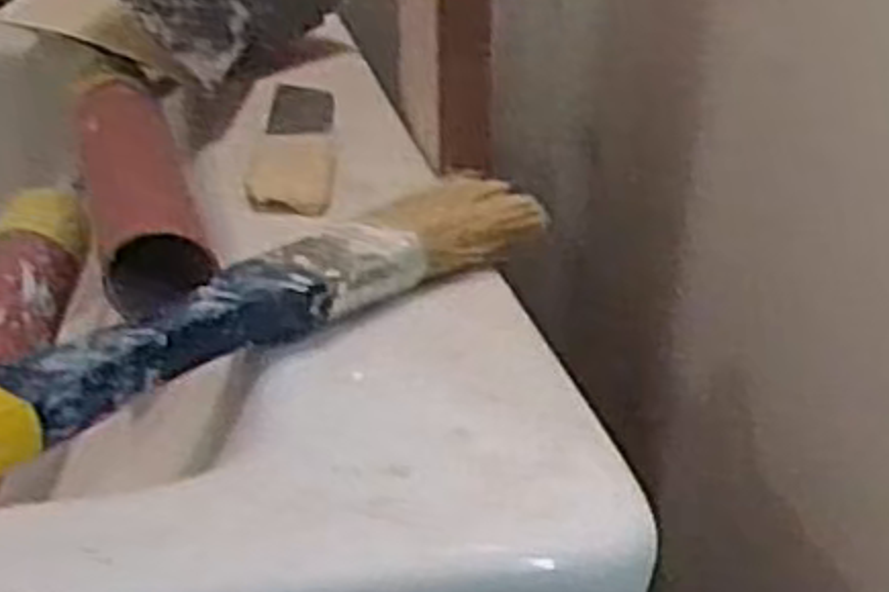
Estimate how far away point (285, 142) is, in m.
0.379
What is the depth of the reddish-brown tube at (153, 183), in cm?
33.3
